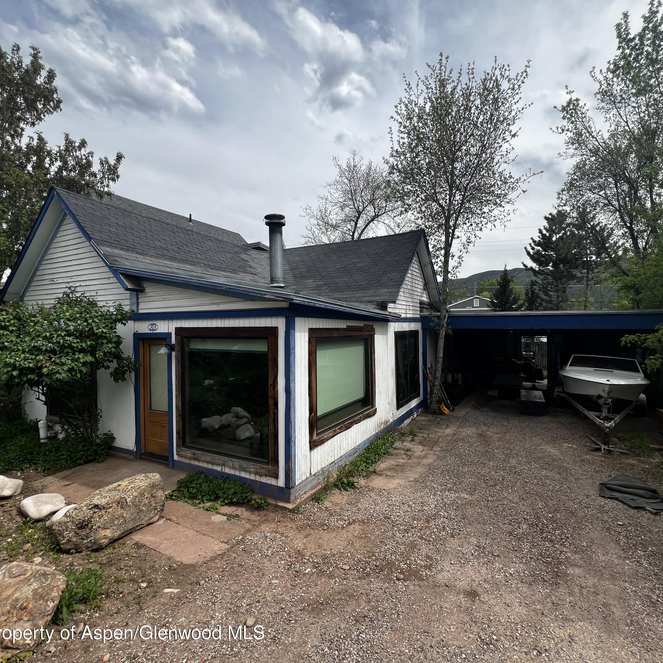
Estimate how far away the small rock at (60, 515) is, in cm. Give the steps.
Opposite edges: (46, 527), (75, 503)
Physical span ≈ 43.5 cm
Span in pixels = √((75 − 46)² + (527 − 503)²) = 38 px
Focal length ≈ 350 px
Depth = focal length × physical span / span in pixels = 350 × 43.5 / 38 = 400.7 cm
